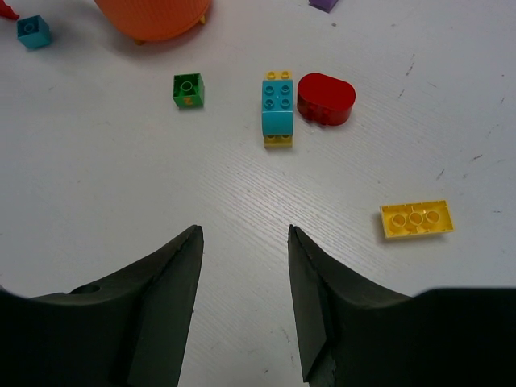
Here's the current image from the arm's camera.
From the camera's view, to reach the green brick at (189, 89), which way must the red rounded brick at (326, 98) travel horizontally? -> left
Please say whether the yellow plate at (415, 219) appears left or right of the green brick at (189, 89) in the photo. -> right
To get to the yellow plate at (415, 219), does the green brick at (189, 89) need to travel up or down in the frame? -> down
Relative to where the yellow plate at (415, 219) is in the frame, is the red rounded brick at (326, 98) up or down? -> up
